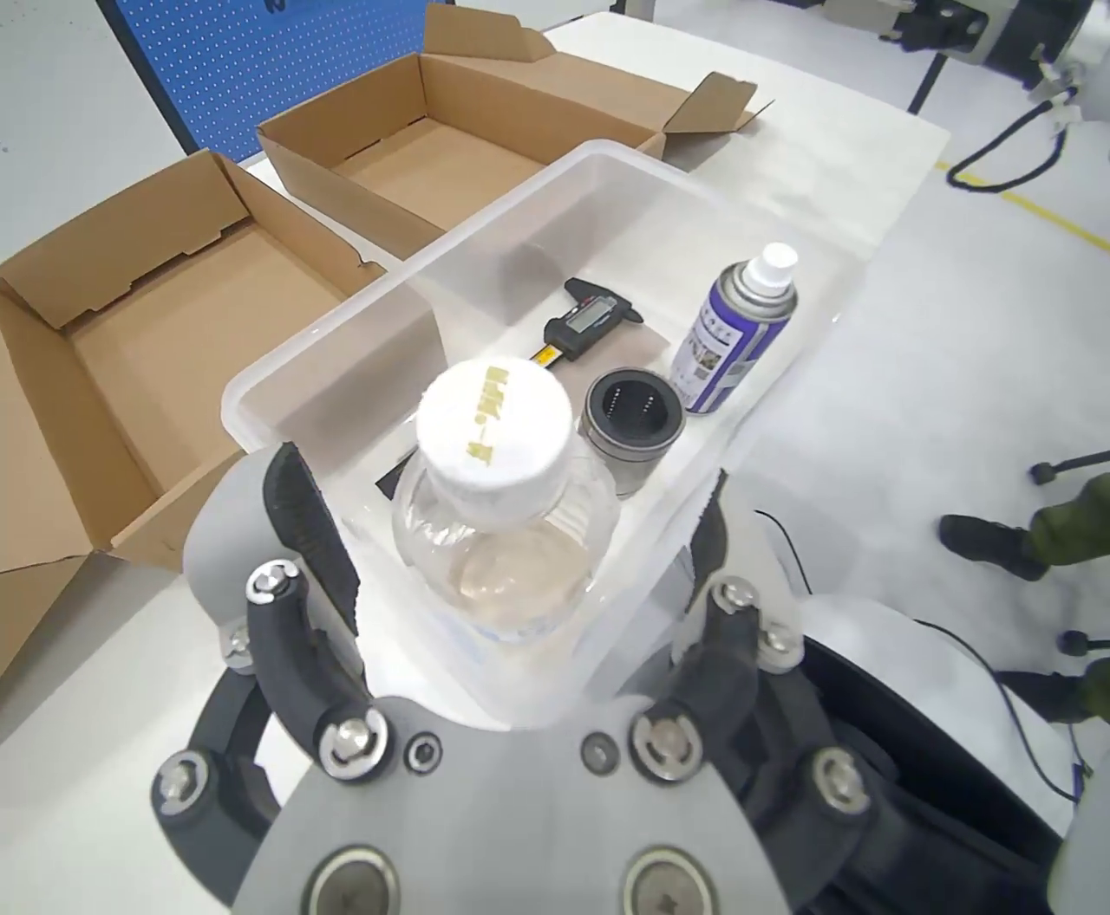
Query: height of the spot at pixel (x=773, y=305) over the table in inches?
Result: Around 3.9 inches.
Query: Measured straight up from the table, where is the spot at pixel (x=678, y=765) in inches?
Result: Around 7.1 inches.
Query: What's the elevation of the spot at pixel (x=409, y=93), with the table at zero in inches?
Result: Around 1.3 inches.
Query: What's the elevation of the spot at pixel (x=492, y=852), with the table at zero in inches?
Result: Around 7.2 inches.
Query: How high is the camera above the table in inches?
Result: Around 9.8 inches.
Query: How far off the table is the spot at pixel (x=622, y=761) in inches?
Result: Around 7.0 inches.
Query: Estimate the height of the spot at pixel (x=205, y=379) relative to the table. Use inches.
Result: Around 0.0 inches.
